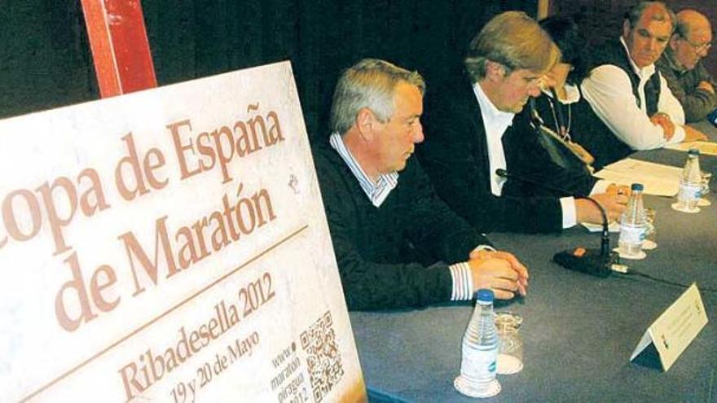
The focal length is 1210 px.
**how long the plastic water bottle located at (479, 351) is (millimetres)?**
199

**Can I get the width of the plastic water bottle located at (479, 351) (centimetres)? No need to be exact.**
6

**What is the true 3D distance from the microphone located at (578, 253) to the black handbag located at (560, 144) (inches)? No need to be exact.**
32

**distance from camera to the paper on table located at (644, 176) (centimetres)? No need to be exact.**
354

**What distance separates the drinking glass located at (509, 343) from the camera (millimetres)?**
2365

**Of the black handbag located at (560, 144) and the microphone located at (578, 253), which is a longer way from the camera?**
black handbag

